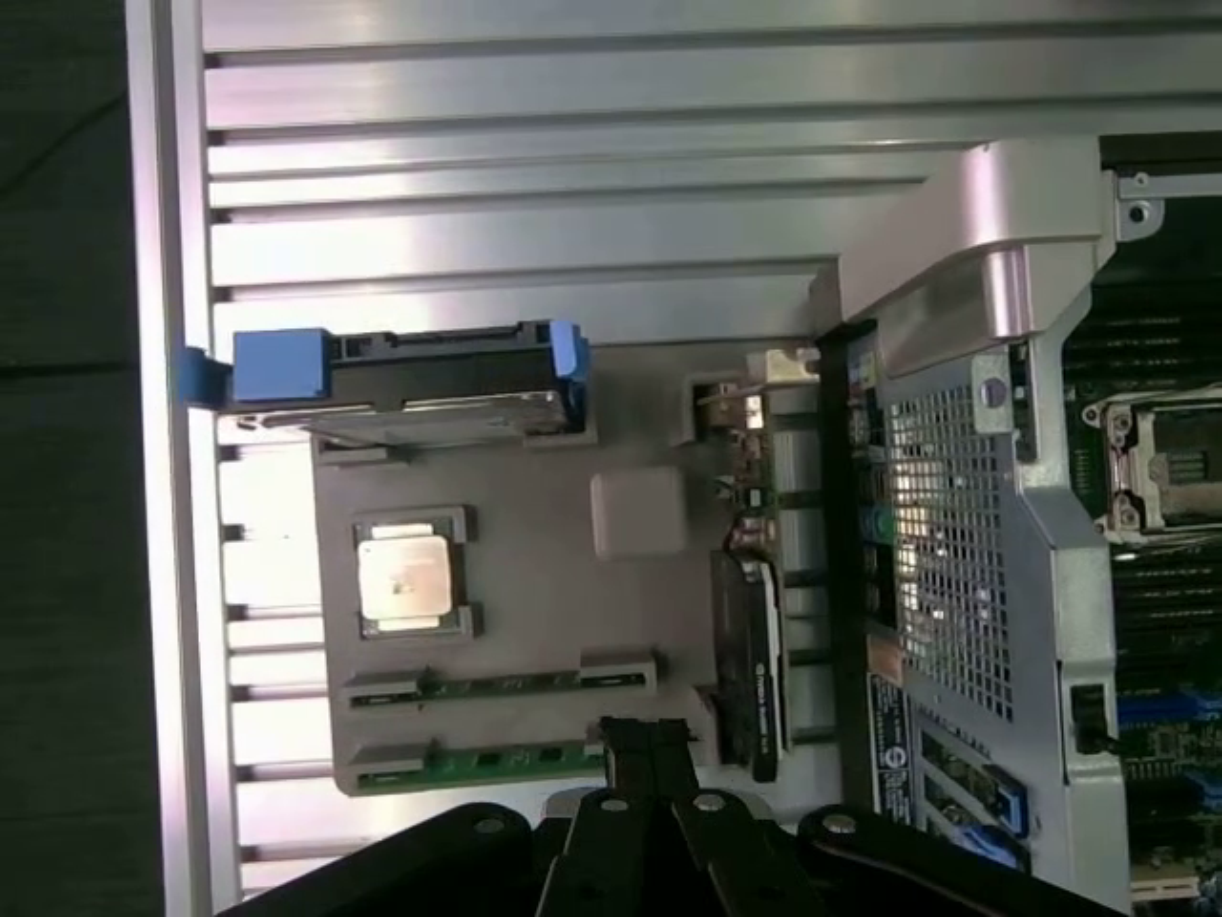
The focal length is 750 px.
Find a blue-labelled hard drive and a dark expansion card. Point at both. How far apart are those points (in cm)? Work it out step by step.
Blue-labelled hard drive: at (411, 371), depth ≈ 22.2 cm
Dark expansion card: at (749, 660), depth ≈ 29.8 cm
Difference across the image ≈ 15.5 cm
Depth difference = 29.8 - 22.2 = 7.6 cm
Total distance = sqrt(difference across the image^2 + depth difference^2) = sqrt(15.5^2 + 7.6^2) = 17.3 cm
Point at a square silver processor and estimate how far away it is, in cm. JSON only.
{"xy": [405, 572], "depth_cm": 35.3}
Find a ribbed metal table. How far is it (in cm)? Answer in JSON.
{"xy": [575, 170], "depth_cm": 38.3}
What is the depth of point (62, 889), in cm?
118.3
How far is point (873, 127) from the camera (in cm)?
38.8
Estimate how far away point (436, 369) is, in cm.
22.3
